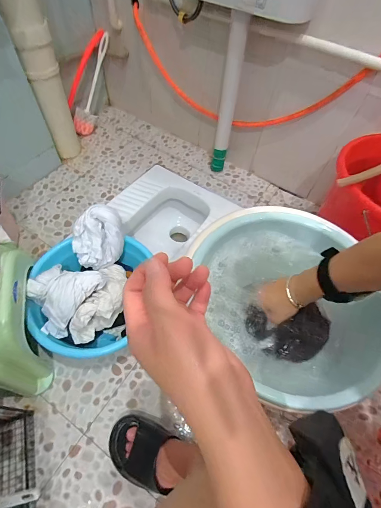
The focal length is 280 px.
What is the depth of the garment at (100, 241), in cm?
71.3
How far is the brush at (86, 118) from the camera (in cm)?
109.7
